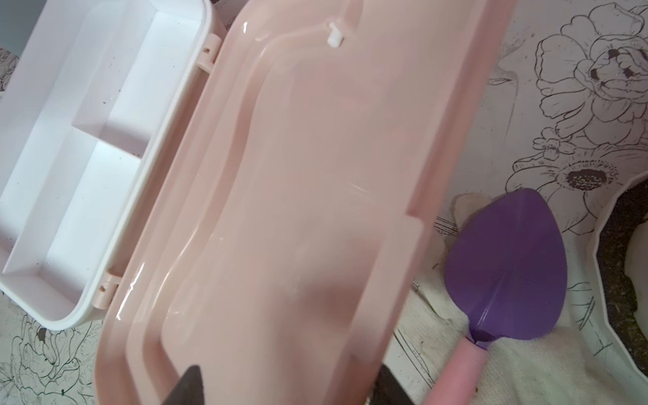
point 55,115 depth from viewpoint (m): 0.240
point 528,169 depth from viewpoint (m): 0.272
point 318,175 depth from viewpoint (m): 0.135
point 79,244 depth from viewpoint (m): 0.217
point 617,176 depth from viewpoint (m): 0.260
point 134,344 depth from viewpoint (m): 0.168
